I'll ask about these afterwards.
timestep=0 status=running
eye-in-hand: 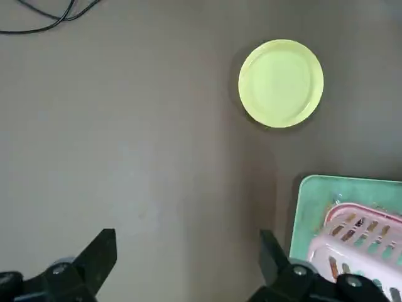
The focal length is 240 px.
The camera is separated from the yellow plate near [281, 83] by 53.8 centimetres.
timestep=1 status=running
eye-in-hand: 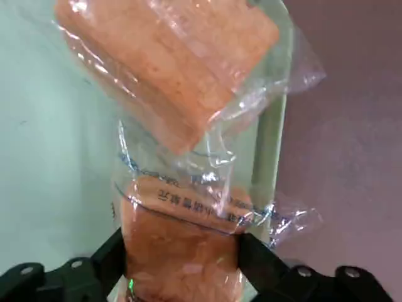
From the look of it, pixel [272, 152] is 16.2 centimetres from the camera.
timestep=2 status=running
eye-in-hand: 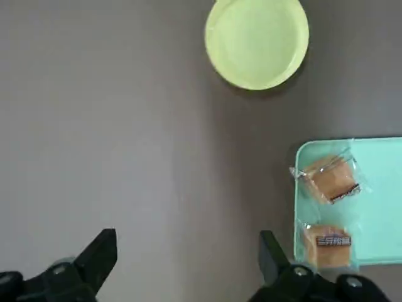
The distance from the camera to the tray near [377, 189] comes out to 49.5 centimetres.
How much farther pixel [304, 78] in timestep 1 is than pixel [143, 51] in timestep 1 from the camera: 6.5 centimetres.
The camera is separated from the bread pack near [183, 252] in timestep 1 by 11.8 centimetres.
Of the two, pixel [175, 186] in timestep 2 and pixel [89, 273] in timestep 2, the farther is pixel [175, 186] in timestep 2.
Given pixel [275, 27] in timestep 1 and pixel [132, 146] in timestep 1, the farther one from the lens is pixel [132, 146] in timestep 1.
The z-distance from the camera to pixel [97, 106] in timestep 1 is 15.6 centimetres.
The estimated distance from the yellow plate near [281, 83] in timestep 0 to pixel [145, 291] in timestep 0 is 59.3 centimetres.
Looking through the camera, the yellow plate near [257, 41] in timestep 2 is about 44.7 centimetres away.
